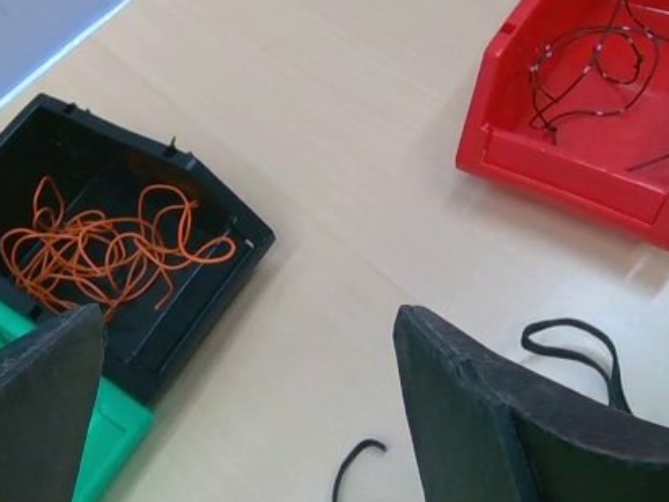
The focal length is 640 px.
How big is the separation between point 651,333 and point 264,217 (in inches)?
8.90

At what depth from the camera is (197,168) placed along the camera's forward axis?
0.343 metres

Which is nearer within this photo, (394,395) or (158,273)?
(394,395)

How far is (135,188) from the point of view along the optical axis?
417 millimetres

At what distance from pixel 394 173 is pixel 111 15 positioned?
0.315m

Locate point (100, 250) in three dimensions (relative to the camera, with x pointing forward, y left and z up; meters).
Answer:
(0.413, 0.157, 0.001)

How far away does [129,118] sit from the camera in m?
0.479

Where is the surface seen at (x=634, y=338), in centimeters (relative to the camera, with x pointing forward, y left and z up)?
(33.1, -14.8, -4.3)

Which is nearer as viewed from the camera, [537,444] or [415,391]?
[537,444]

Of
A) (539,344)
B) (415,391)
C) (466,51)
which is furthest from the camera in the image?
(466,51)

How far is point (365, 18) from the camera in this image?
474 mm

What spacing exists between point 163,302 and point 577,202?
230 millimetres

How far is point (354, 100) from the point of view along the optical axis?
440mm

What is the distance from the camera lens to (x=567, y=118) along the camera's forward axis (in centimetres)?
39.5

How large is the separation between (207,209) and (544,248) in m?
0.191

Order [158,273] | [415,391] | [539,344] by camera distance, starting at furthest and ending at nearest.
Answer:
[158,273] > [539,344] > [415,391]

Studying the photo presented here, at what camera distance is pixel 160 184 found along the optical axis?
1.255ft

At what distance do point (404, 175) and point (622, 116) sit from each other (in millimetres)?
130

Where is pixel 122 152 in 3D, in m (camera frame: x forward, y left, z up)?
(0.371, 0.127, 0.059)

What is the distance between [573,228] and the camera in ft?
1.194

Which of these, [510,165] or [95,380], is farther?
[510,165]

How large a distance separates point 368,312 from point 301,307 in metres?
0.040

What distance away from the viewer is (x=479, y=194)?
38.6 centimetres
